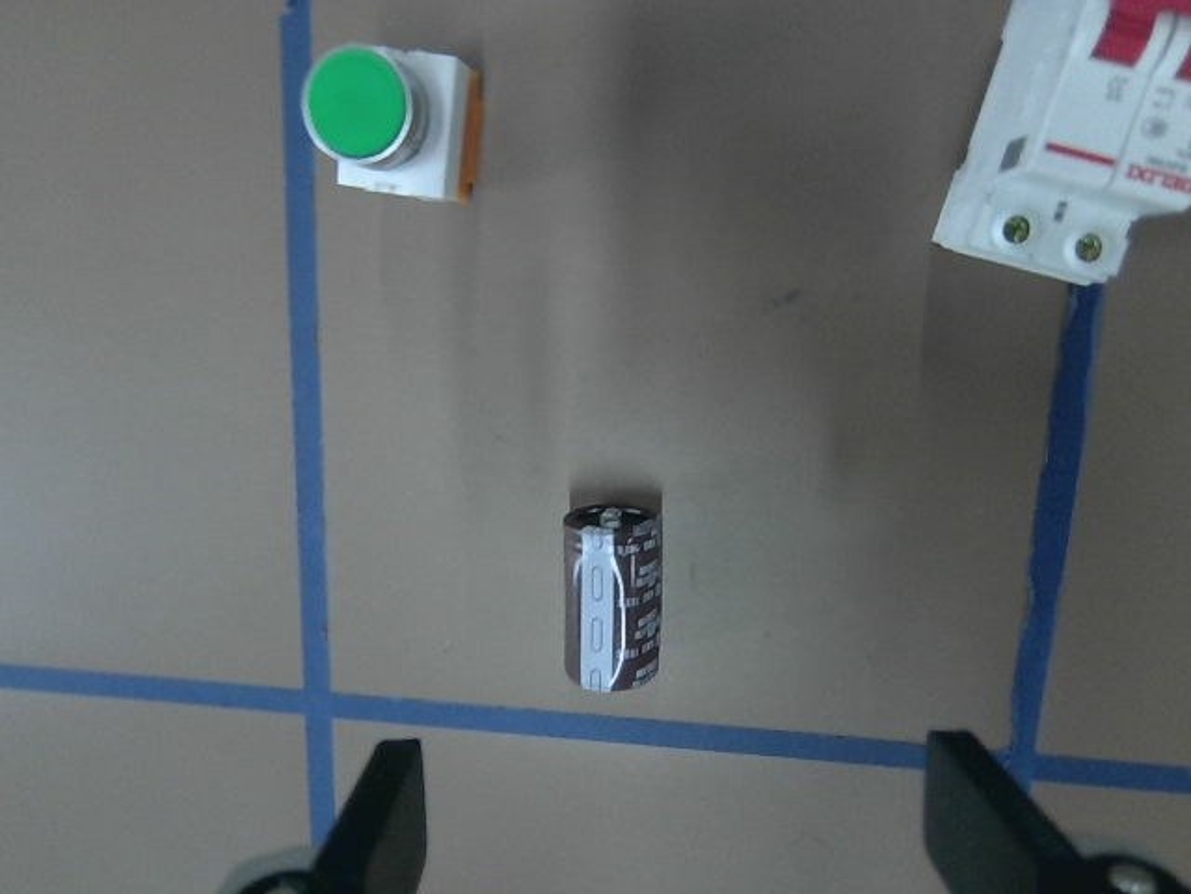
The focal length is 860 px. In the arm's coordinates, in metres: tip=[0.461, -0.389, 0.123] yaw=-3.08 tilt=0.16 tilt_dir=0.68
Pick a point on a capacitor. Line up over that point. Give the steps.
Capacitor: pixel (609, 541)
Where the gripper would land: (688, 552)
Gap right in the image ≈ -0.022 m
Gap up in the image ≈ 0.012 m
Image right, in the arm's axes = (cos(yaw), sin(yaw)) = (cos(-3.08), sin(-3.08)) = (-0.998, -0.062)
Image up, in the arm's axes = (-sin(yaw), cos(yaw)) = (0.062, -0.998)
Move = gap right * image right + gap up * image up = -0.022 * (-0.998, -0.062) + 0.012 * (0.062, -0.998) = (0.023, -0.011) m
Goal = tip + move = (0.461, -0.389) + (0.023, -0.011) = (0.484, -0.400) m
Length of the move = sqrt(0.023^2 + (-0.011)^2) = 0.025 m
Lined up before the move (within 0.02 m)? 0.025 >= 0.02, so no
